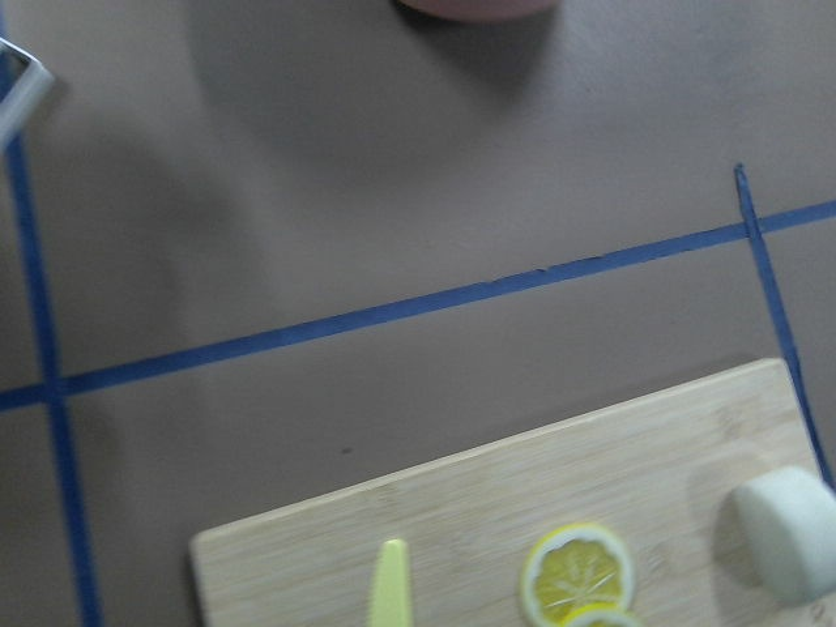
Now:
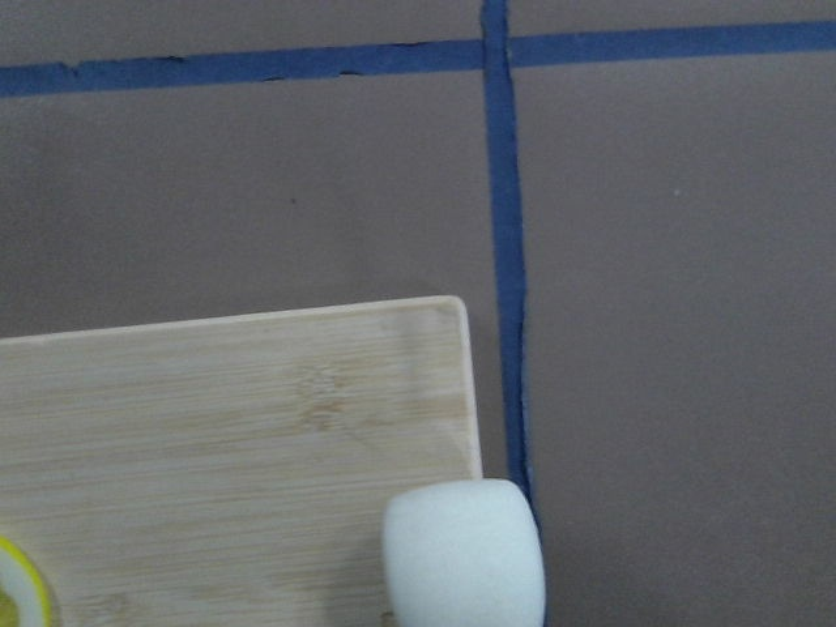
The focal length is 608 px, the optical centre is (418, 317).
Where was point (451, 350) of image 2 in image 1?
[784, 386]
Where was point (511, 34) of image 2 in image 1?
[757, 217]
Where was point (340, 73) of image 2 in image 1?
[680, 251]
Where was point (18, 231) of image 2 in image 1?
[543, 364]
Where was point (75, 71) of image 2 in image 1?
[548, 272]
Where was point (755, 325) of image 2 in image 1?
out of view
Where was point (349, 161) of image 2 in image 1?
[696, 296]
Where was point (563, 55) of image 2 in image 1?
[783, 223]
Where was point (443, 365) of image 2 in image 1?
[782, 394]
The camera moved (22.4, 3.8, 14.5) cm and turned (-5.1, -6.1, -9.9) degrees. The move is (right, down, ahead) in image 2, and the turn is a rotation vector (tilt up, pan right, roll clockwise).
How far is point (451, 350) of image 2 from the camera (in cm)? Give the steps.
In image 1: (784, 386)
Lens distortion: small
Without the rotation = (784, 386) rotated by (5.1, 6.1, 9.9) degrees = (859, 406)
Shift in x = 859 - 451 = 408 px
Pixels from centre = 859 - 418 = 441 px
Depth = (focal length * move right - pixels from centre * move ahead) / shift = (608 * 22.4 - 441 * 14.5) / 408 = (13619.2 - 6394.5) / 408 = 7224.7 / 408 = 17.7 cm
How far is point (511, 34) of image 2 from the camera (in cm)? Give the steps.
In image 1: (757, 217)
Lens distortion: small
Without the rotation = (757, 217) rotated by (5.1, 6.1, 9.9) degrees = (872, 223)
Shift in x = 872 - 511 = 361 px
Pixels from centre = 872 - 418 = 454 px
Depth = (focal length * move right - pixels from centre * move ahead) / shift = (608 * 22.4 - 454 * 14.5) / 361 = (13619.2 - 6583) / 361 = 7036.2 / 361 = 19.5 cm
